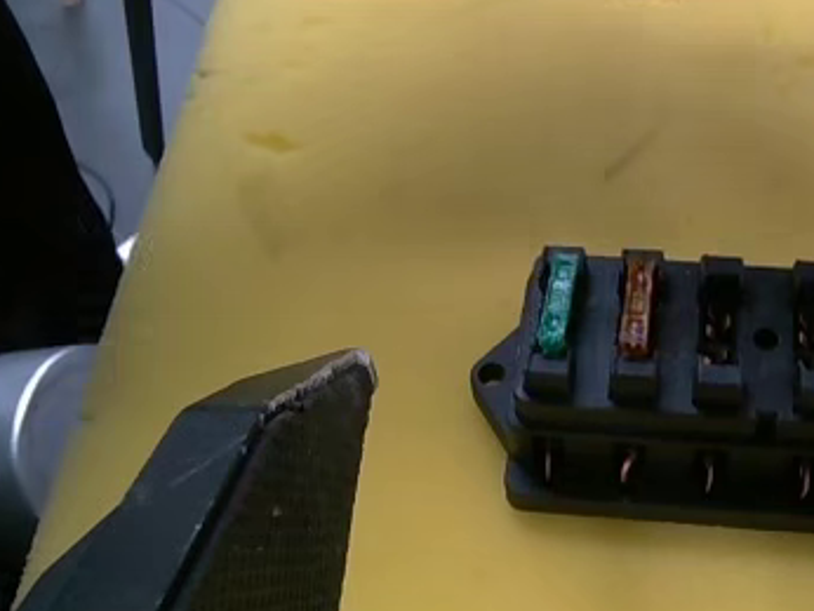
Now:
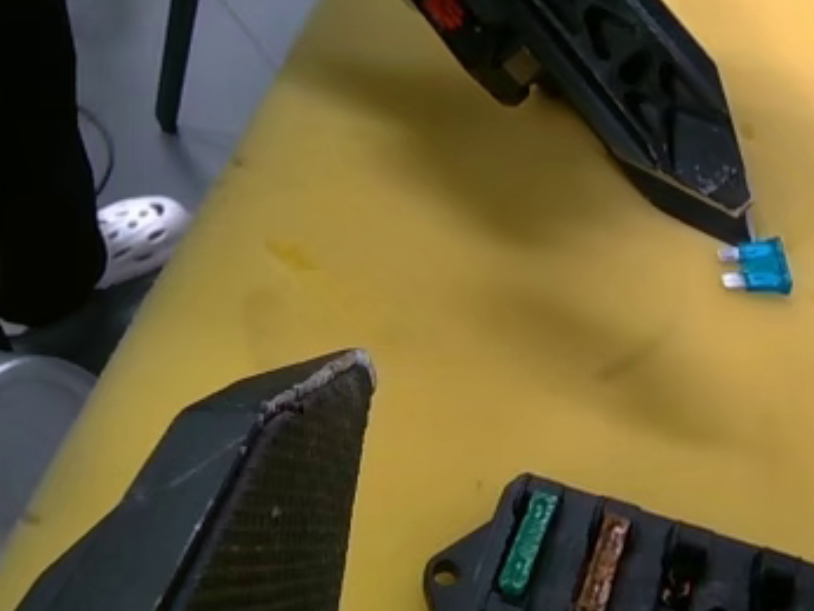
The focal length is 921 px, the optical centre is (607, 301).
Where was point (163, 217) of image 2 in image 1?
hidden
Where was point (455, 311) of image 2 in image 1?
[447, 153]
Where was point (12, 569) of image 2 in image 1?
[76, 471]
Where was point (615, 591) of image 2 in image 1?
[655, 328]
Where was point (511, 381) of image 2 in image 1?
[517, 202]
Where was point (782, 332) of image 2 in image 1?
[777, 100]
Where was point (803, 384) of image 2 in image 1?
[809, 141]
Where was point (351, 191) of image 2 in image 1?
[320, 72]
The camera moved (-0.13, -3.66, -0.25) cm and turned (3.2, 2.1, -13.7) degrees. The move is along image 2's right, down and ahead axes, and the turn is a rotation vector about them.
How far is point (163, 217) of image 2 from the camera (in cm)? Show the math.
In image 1: hidden, so can't triangulate
Depth by eye: about 100.9 cm
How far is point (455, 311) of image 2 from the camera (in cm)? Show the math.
In image 1: (447, 153)
Lens distortion: small
Corrected for the turn = (447, 153) rotated by (-3.2, -2.1, 13.7) degrees = (447, 167)
Disparity in y = 167 - 311 = -144 px
Pixels from centre = 167 - 301 = -134 px
Depth = (focal length * move down - pixels from centre * move ahead) / disparity = (921 * (-3.66) - (-134) * (-0.25)) / (-144) = (-3370.86 - 33.5) / (-144) = -3404.36 / (-144) = 23.6 cm
